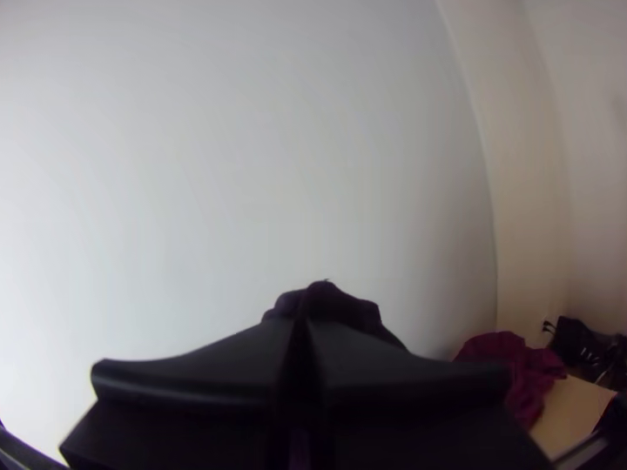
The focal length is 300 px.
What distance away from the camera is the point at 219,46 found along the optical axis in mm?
482

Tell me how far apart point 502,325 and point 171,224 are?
1124 millimetres

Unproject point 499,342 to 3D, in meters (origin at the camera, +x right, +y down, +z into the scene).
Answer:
(0.448, 0.252, 0.586)

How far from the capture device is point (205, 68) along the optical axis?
477 mm

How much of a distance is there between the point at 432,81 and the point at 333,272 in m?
0.591

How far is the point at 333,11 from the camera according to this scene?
576 millimetres

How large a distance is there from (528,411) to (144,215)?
78.7 centimetres

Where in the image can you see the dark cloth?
(327, 300)

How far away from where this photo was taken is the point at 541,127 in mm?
793

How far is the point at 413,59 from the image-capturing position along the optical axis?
680mm

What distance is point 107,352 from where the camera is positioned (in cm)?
43.0

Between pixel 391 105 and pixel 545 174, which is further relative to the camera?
pixel 545 174

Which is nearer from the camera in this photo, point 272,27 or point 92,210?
point 92,210

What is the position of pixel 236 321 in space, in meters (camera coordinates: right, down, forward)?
(-0.142, 0.161, 0.528)

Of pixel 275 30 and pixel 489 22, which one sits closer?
pixel 275 30

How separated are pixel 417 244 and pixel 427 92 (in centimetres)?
40.6

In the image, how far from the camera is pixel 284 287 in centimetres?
56.4

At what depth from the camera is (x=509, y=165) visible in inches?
33.70
